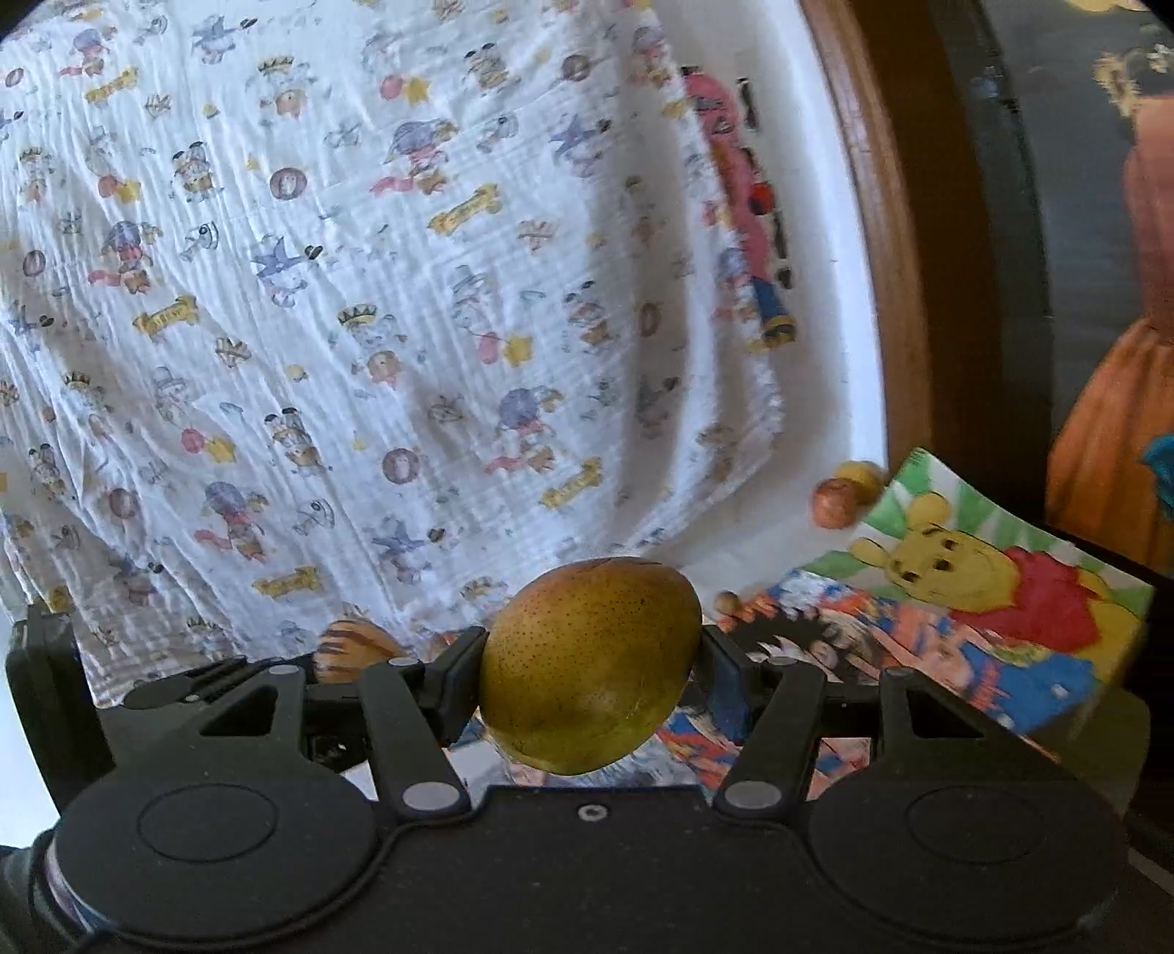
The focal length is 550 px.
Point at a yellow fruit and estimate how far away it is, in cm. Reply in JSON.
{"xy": [588, 657], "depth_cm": 10.7}
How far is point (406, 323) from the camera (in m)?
0.457
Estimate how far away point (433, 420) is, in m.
0.485
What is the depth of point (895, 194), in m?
0.497
